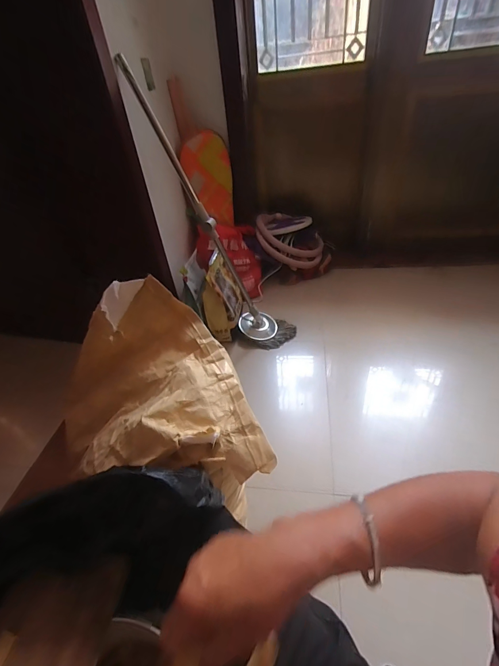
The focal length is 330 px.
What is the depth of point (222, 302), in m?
1.279
